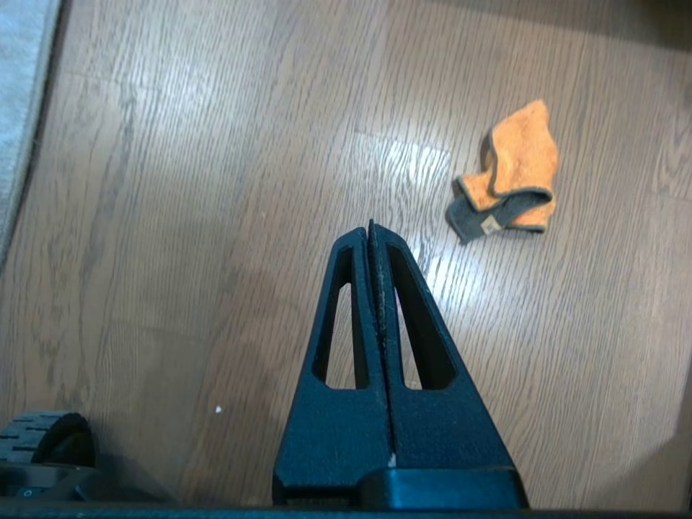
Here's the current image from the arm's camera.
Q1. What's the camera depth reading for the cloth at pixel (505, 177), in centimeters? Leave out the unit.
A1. 56.4

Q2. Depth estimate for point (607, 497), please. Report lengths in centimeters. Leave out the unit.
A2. 58.0

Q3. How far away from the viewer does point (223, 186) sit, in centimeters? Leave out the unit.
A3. 59.0

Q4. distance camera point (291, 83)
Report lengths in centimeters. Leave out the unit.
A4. 59.7

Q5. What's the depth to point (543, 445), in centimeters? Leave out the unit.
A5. 58.2

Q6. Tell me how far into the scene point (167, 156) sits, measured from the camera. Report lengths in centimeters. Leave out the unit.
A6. 58.8

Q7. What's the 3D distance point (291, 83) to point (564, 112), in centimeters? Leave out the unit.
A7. 35.8

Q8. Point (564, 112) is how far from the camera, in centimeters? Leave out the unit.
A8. 61.1

